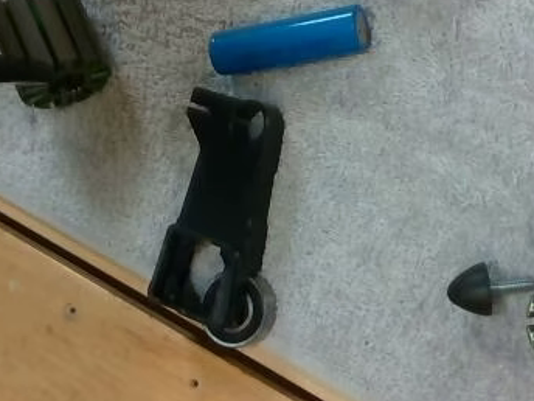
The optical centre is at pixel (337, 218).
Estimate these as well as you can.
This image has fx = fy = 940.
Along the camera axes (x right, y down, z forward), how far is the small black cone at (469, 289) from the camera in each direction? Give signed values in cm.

(4.7, 2.5, 33.9)

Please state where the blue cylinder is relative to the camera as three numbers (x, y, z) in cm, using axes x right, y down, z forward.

(-0.2, -7.2, 36.5)

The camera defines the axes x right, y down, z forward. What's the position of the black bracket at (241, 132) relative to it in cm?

(-3.9, -3.5, 38.2)

